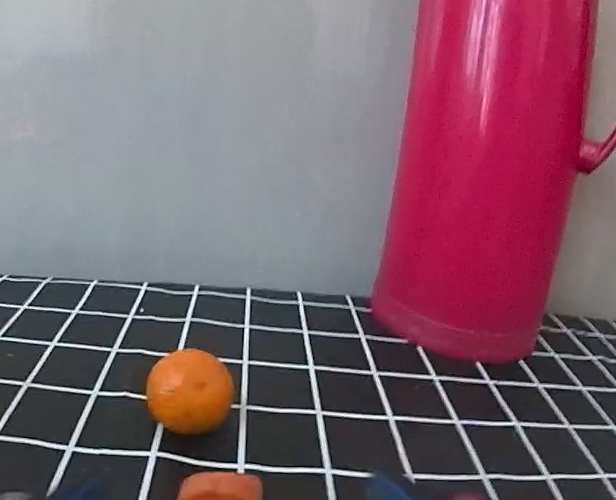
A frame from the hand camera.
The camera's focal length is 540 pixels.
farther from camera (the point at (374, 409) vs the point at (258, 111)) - the point at (258, 111)
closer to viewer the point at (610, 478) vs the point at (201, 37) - the point at (610, 478)
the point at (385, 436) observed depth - 25.7cm
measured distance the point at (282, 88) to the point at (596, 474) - 33.4cm
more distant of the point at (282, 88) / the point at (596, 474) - the point at (282, 88)
